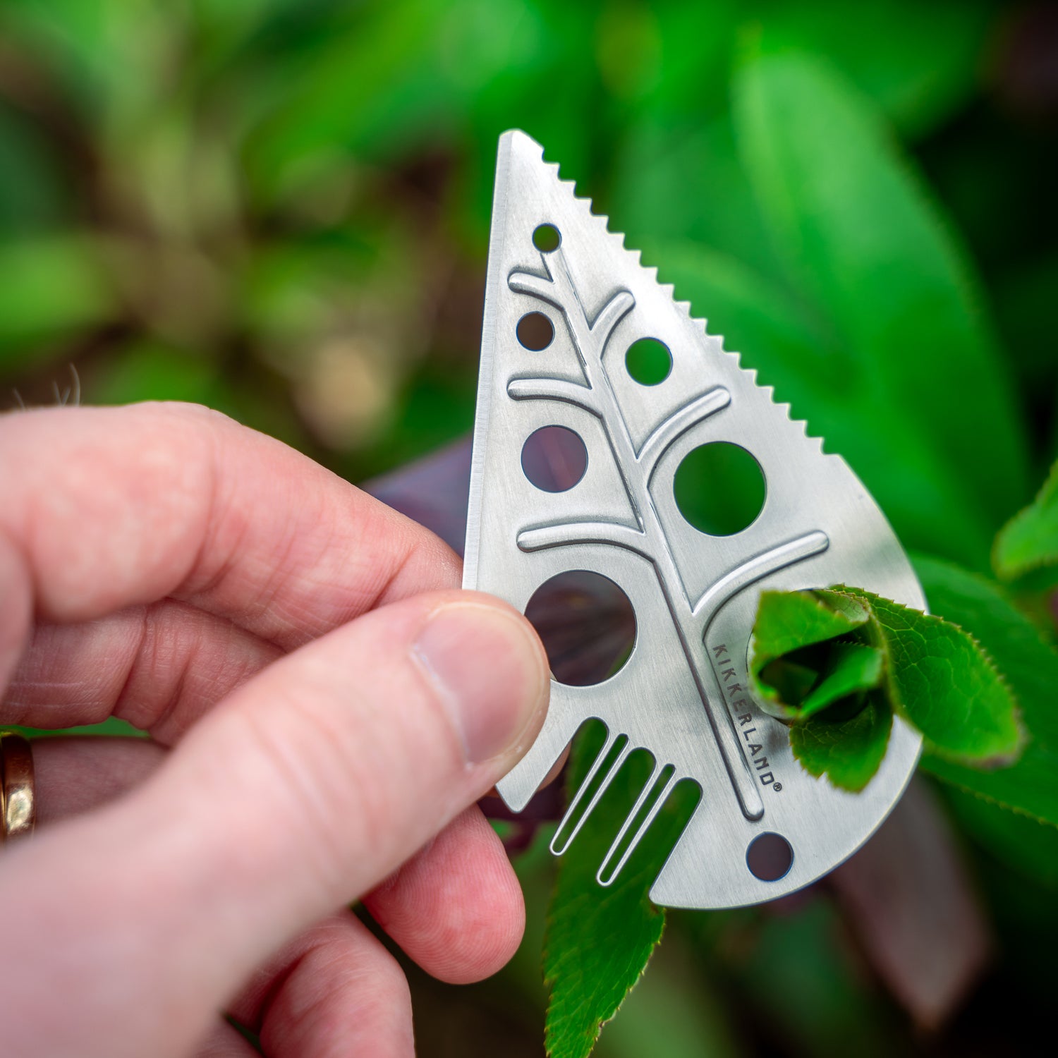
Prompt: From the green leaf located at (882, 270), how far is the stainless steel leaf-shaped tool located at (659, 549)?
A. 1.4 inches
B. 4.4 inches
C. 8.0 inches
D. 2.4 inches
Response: D. 2.4 inches

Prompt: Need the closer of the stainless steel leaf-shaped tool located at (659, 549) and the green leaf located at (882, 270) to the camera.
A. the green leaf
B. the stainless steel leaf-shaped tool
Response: B. the stainless steel leaf-shaped tool

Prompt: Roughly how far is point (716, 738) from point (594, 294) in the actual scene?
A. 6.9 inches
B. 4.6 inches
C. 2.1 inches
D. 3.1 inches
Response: C. 2.1 inches

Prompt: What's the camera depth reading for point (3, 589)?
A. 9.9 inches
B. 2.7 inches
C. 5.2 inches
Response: C. 5.2 inches

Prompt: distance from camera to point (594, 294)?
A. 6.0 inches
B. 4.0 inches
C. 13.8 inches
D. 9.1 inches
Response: A. 6.0 inches

